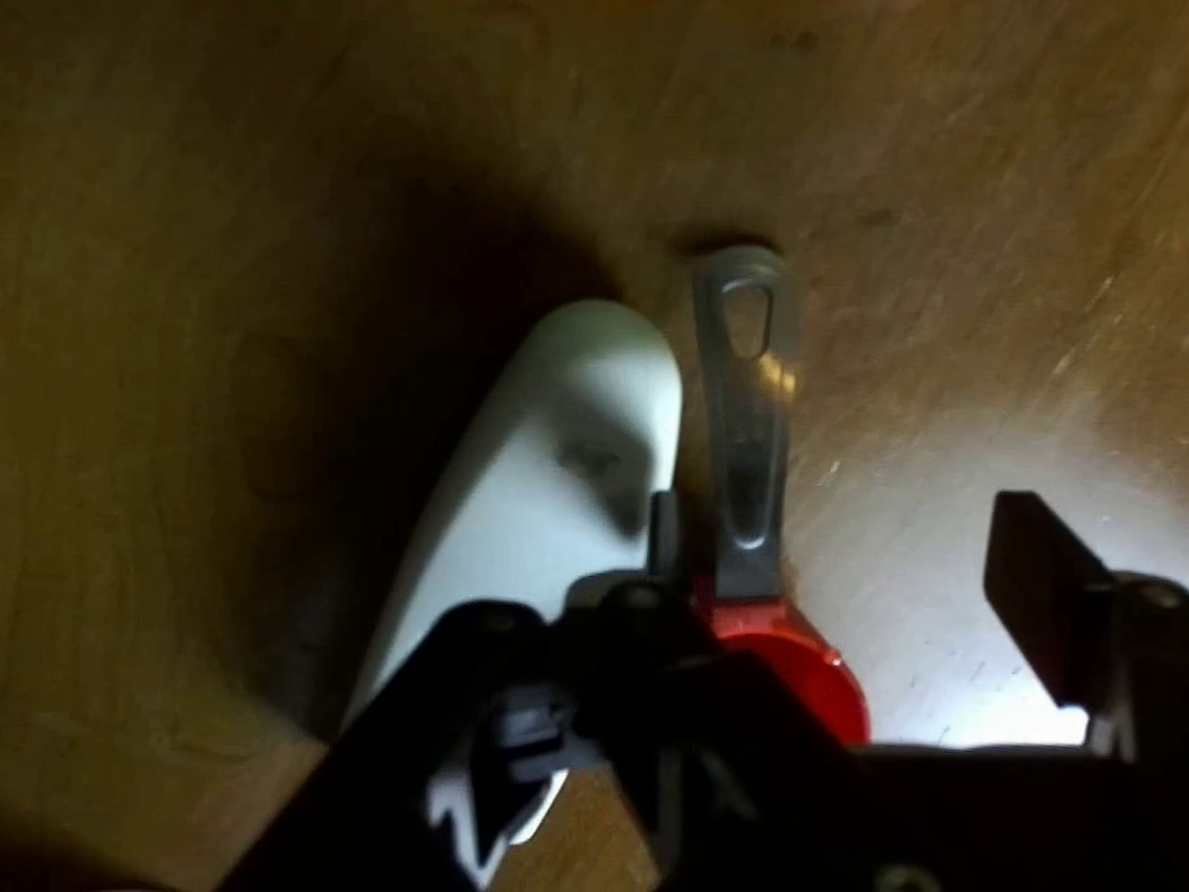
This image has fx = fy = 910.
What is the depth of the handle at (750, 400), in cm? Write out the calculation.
Real span ≈ 6.6 cm
Endpoints: (741, 245), (762, 598)
Span in pixels = sqrt((762 - 741)^2 + (598 - 245)^2) = 354 px
Depth = focal length * real span / span in pixels = 910 * 6.6 / 354 = 17.0 cm
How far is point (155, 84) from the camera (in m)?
0.14
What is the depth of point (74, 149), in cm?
14.6
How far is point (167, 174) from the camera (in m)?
0.15
